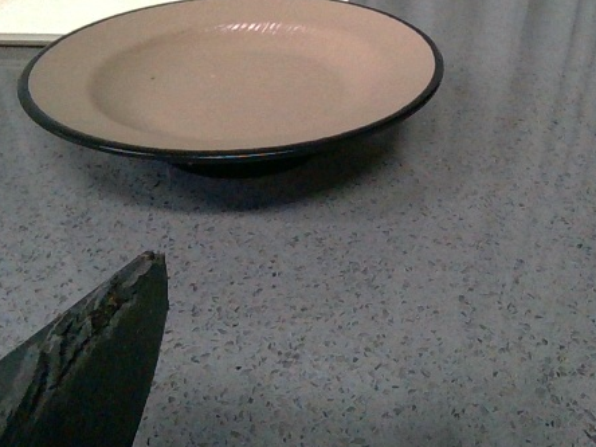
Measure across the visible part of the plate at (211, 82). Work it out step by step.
Actual span ≈ 21.2 cm
Edge pixels: (19, 95), (442, 69)
Span in pixels = √((442 − 19)² + (95 − 69)²) = 424 px
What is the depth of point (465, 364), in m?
0.18
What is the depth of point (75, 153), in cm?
30.0
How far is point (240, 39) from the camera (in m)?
0.38
